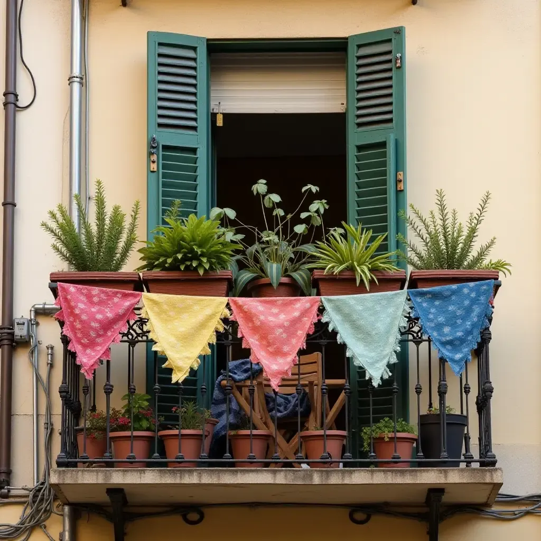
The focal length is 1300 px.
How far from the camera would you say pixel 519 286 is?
9.09 meters

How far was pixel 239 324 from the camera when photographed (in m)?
8.17

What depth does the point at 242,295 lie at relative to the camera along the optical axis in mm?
11227

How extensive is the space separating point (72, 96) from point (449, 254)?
3.00 metres

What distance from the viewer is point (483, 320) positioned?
27.0ft

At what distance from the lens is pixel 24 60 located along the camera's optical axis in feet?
31.6

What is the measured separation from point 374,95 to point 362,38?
1.49 ft

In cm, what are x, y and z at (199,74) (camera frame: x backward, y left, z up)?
(-952, 52, 144)

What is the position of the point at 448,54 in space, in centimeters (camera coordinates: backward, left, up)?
(-963, -132, 160)

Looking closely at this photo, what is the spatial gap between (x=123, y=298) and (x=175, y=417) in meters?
1.02

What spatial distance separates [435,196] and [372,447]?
205cm

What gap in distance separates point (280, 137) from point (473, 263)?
4.85m

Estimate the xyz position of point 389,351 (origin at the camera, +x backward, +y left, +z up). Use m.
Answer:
(-8.11, -0.74, -0.50)

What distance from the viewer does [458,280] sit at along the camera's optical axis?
835cm

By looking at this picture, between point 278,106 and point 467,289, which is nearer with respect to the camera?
point 467,289

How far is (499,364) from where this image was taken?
8930 mm

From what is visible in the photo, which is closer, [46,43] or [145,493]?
[145,493]

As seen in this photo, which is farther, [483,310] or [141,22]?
[141,22]

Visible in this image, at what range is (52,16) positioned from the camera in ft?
31.9

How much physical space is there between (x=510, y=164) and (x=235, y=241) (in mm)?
2056

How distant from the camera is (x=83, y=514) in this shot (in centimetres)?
853
